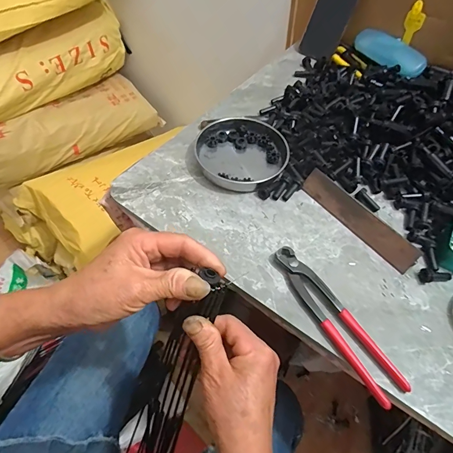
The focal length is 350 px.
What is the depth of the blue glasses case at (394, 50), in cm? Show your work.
Edge pixels: (356, 35), (424, 69)
Physical size ≈ 15.0 cm
Size in the image = sqrt((424 - 356)^2 + (69 - 35)^2) = 76 px
Distance = focal length * physical size / size in the image = 350 * 15.0 / 76 = 69.1 cm
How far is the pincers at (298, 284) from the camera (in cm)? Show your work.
Edge pixels: (287, 246), (404, 392)
Physical size ≈ 21.3 cm
Size in the image = sqrt((404 - 287)^2 + (392 - 246)^2) = 187 px
Distance = focal length * physical size / size in the image = 350 * 21.3 / 187 = 39.9 cm
